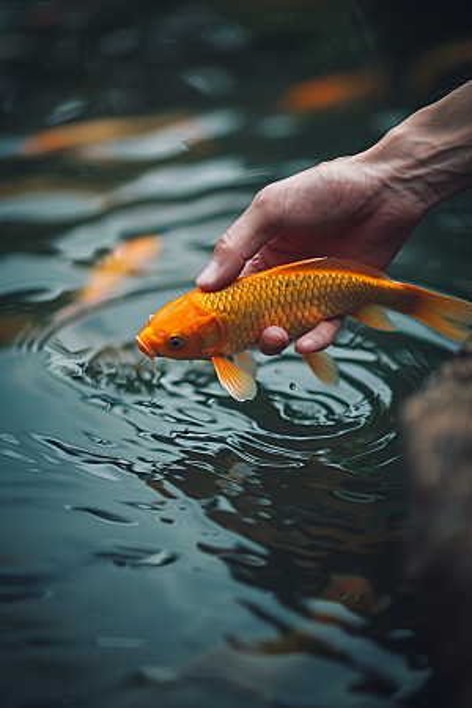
| farthest of the goldfish at (120, 266) and the blurred orange fish underwater at (95, 132) | the blurred orange fish underwater |
| range the goldfish at (120, 266) to the blurred orange fish underwater at (95, 132) | 19.9 centimeters |
